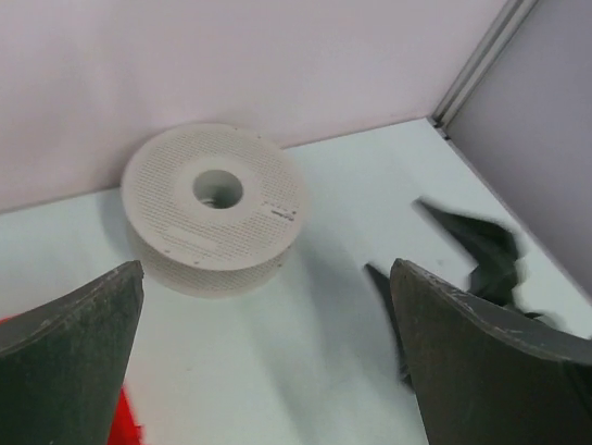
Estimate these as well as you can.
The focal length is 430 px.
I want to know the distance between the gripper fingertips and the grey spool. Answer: 360 millimetres away.
